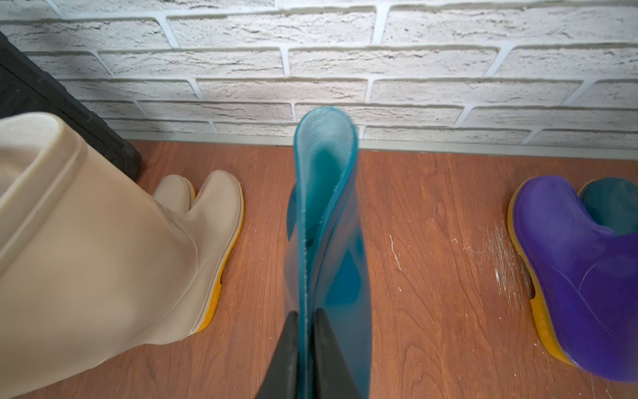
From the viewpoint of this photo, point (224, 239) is 37.7 cm away.
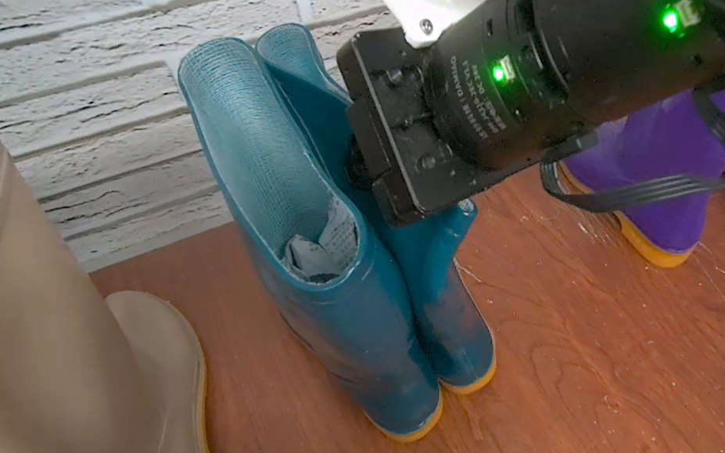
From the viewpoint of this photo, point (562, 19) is 16.4 cm away.
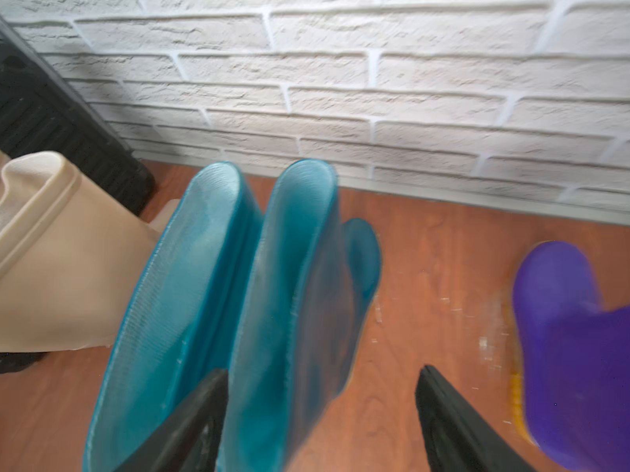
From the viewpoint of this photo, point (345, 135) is 43.2 cm away.
